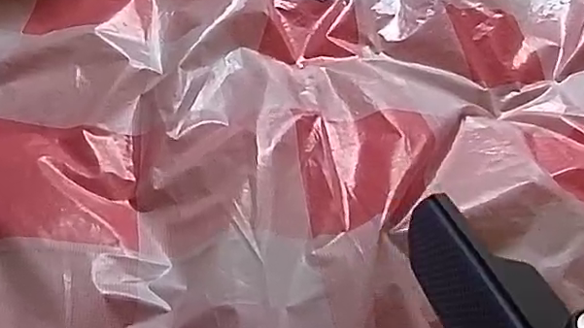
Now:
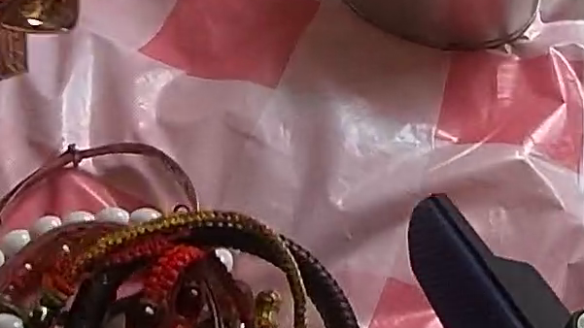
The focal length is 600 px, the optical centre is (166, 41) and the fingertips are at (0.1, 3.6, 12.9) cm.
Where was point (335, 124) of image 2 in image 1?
out of view
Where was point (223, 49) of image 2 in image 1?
out of view
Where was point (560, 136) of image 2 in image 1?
[129, 18]
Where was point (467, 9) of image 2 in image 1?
out of view
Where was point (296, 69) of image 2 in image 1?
out of view
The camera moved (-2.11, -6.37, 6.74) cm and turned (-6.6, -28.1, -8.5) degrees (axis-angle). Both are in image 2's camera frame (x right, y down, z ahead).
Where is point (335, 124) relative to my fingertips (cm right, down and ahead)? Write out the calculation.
In image 1: out of view, so can't triangulate
Estimated depth: about 19.0 cm
Right of the camera: about 5.5 cm
Down from the camera: about 2.7 cm
From the fingertips = (right, down, depth) - fingertips = (5.5, 2.7, 19.0) - (0.1, 3.6, 12.9) = (5.4, -0.9, 6.1) cm
Would the fingertips close on that exact spot? no
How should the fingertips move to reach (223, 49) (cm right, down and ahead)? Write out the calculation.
In image 1: out of view, so can't triangulate
Estimated depth: about 22.4 cm
Right of the camera = (x - centre x) * depth / focal length = (223 - 166) * 22.4 / 600 = 2.1 cm
Down from the camera = (y - centre y) * depth / focal length = (49 - 41) * 22.4 / 600 = 0.3 cm
From the fingertips = (right, down, depth) - fingertips = (2.1, 0.3, 22.4) - (0.1, 3.6, 12.9) = (2.0, -3.3, 9.5) cm
Would the fingertips close on that exact spot? no
